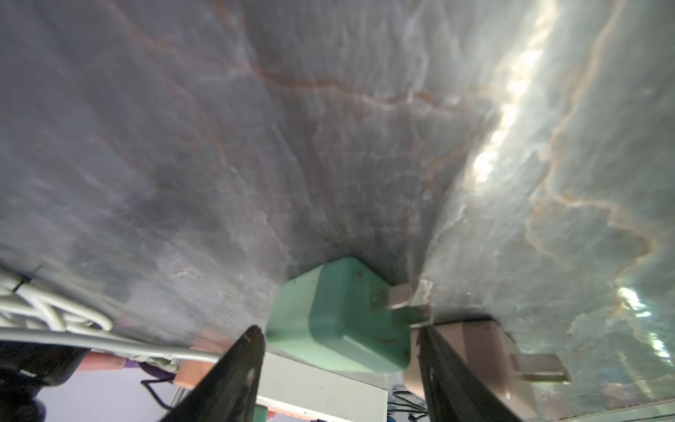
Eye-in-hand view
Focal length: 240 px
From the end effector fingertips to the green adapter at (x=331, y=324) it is 1 in.
